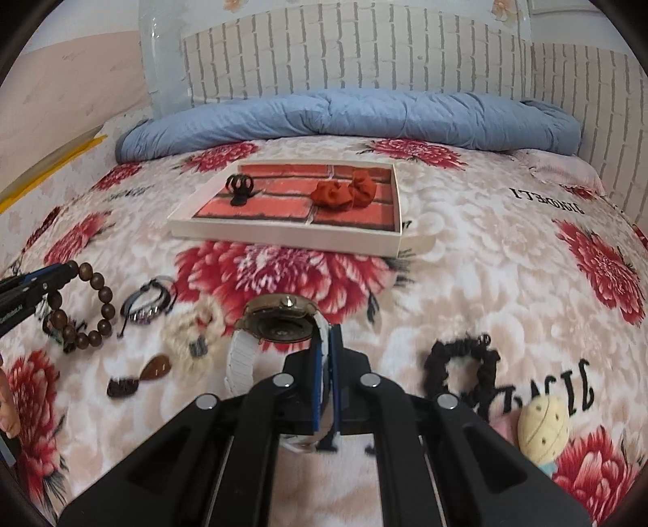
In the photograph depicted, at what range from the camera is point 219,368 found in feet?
0.565

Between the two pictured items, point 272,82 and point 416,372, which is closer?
point 416,372

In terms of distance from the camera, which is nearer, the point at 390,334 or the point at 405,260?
the point at 390,334

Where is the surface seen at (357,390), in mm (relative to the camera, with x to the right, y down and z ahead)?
(11, 40, 72)

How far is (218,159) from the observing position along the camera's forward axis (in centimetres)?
63.0

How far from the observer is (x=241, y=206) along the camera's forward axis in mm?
391

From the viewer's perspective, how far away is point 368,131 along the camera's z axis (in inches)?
27.50

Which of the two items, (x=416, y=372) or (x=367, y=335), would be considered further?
(x=367, y=335)

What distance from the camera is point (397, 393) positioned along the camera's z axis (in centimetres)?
6.6

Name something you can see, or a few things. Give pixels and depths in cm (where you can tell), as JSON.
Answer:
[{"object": "small plush toy", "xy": [543, 426]}, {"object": "plush blanket", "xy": [466, 251], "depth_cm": 27.9}, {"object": "gold-cased watch", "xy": [280, 324], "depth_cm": 12.4}, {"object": "cream scrunchie", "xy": [190, 337], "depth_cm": 19.5}, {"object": "shallow white tray", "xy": [284, 235], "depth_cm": 29.3}, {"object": "red scrunchie", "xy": [344, 193], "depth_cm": 33.7}]

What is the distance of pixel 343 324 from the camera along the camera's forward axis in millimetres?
223

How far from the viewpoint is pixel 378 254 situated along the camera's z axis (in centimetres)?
28.5

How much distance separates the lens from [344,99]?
0.709 meters

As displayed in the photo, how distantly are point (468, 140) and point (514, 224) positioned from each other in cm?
48.3

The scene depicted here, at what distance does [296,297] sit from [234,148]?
0.742 meters

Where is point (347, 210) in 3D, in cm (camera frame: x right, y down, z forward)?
(3.3, -8.2, 36.3)

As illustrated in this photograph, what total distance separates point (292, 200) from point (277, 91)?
3.188ft

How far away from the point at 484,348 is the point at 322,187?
0.293 metres
